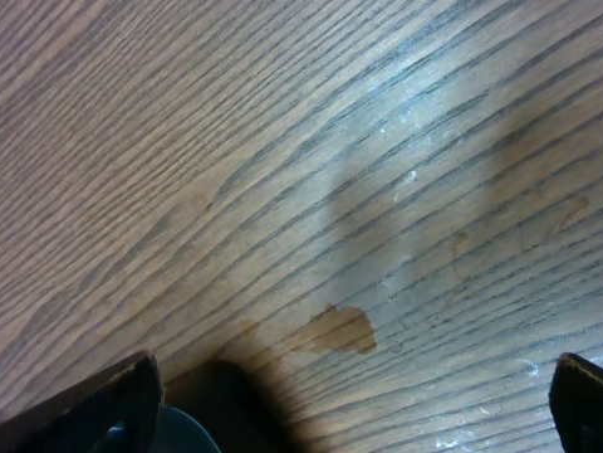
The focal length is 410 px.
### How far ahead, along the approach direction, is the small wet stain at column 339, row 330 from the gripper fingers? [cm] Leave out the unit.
7.9

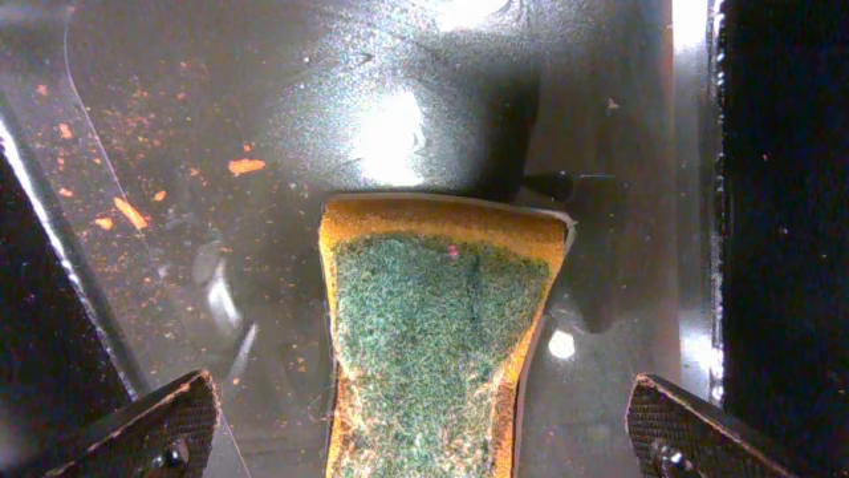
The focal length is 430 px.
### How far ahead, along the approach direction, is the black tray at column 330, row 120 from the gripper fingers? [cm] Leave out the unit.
3.5

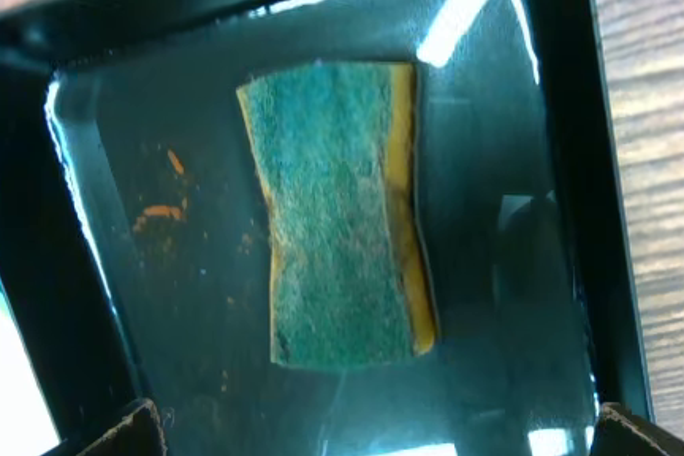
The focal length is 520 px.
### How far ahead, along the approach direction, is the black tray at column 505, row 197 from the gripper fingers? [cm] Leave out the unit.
9.5

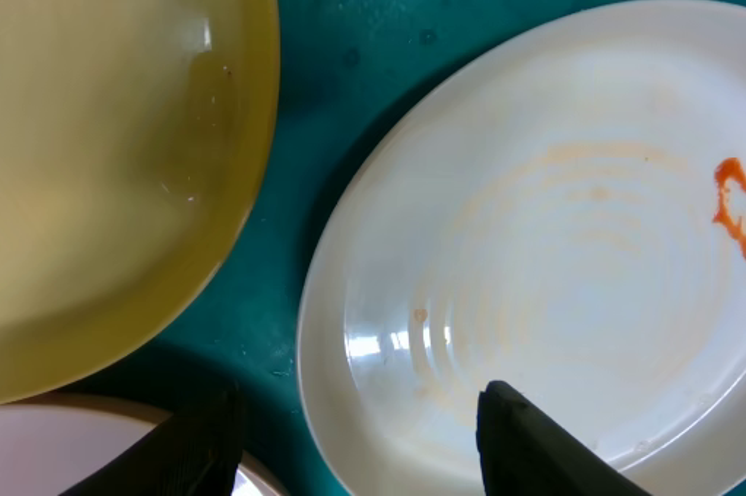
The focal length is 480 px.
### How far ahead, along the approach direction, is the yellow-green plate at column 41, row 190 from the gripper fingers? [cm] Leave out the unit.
4.3

